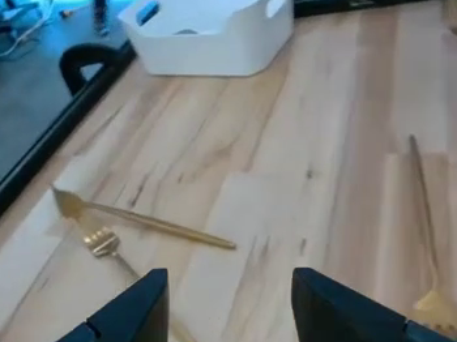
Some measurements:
Is this statement true or false: the gold utensil at (71, 201) is not to the left of the gold rod-like handle at (166, 227)?
A: false B: true
A
If a box is put right beside the gold utensil at (71, 201) on its left-hand side in the picture, is it horizontally closer to the gold rod-like handle at (166, 227) than the gold utensil at (71, 201) is?
A: yes B: no
B
